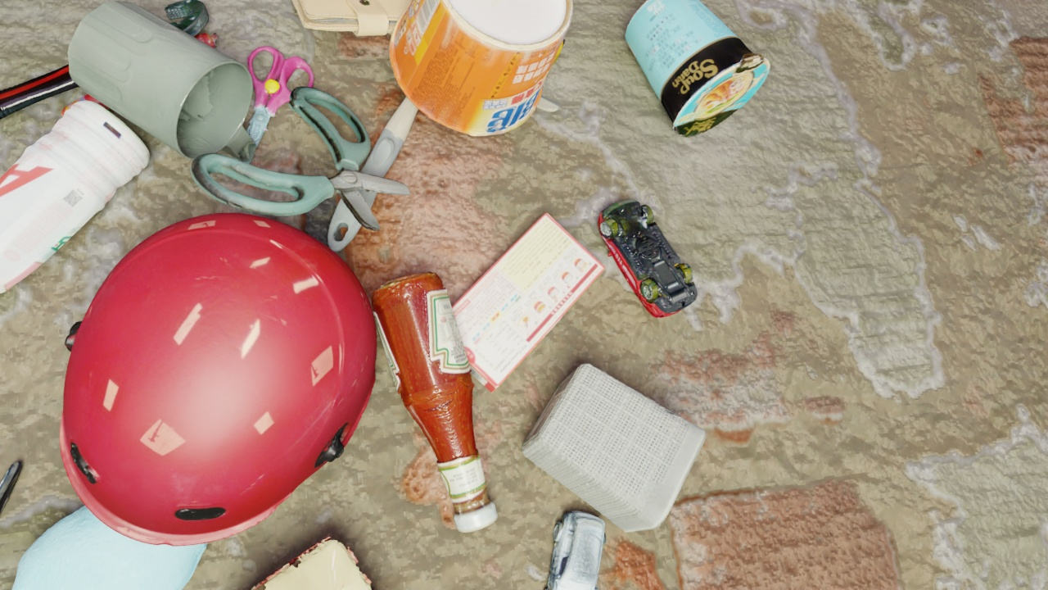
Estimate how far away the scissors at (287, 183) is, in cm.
60.4
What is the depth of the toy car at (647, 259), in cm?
70.1
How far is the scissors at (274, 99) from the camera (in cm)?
67.1
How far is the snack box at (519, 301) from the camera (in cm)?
66.8
